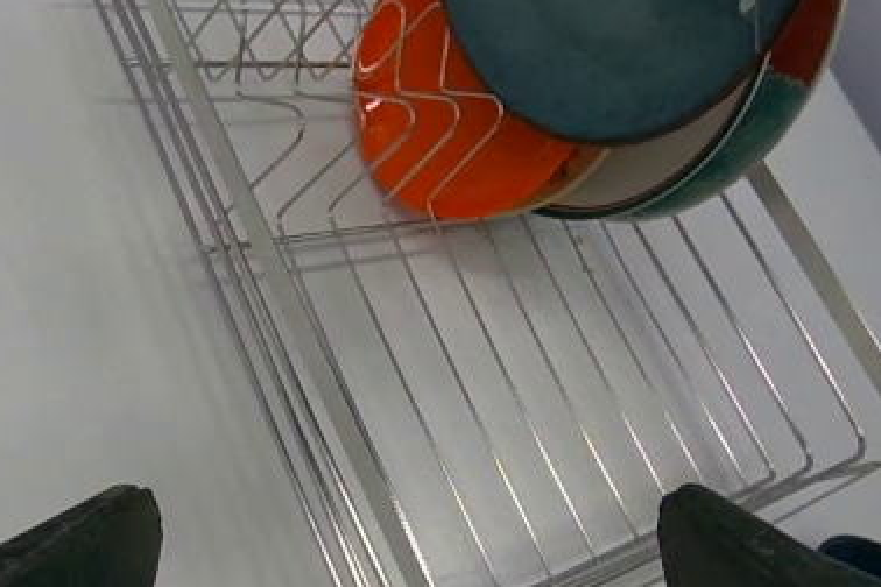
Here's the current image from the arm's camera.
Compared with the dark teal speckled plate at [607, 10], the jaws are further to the left in the image.
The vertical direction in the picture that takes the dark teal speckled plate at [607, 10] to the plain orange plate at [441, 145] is down.
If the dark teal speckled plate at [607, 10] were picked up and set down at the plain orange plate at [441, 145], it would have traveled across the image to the left.
